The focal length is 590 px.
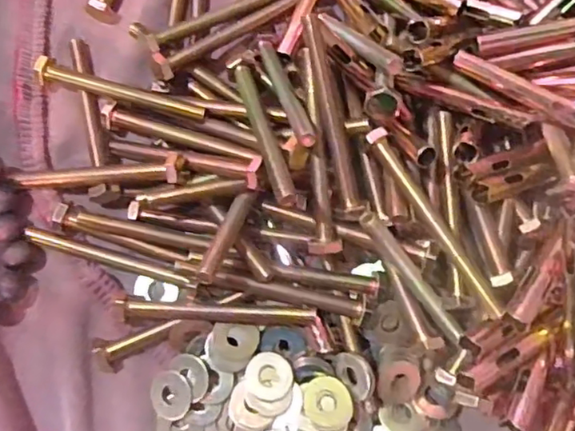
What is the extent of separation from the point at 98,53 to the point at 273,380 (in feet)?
0.71

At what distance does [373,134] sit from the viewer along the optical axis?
0.30 metres

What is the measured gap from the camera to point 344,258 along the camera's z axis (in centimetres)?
34.1

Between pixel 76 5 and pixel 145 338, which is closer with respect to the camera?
pixel 145 338

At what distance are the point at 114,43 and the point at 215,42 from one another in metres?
0.06

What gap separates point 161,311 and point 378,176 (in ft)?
0.45

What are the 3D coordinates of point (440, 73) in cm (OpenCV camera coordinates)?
(8.4, -7.9, 33.0)

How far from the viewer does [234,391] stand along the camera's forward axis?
1.037 feet

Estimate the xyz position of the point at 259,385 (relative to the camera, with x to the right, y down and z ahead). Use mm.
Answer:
(-16, 88, 318)

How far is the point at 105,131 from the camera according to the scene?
13.06 inches

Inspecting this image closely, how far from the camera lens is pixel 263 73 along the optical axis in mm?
337

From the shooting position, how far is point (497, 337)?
28.7 cm

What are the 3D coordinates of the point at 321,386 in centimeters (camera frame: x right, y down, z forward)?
(1.7, 8.9, 32.3)

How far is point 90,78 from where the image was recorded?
0.34m

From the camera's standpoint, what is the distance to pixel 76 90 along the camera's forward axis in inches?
13.22

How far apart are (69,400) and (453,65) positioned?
27.6 centimetres

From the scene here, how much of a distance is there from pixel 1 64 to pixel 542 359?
33.2 centimetres

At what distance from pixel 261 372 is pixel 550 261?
0.15 meters

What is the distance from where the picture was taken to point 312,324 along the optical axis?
322 millimetres
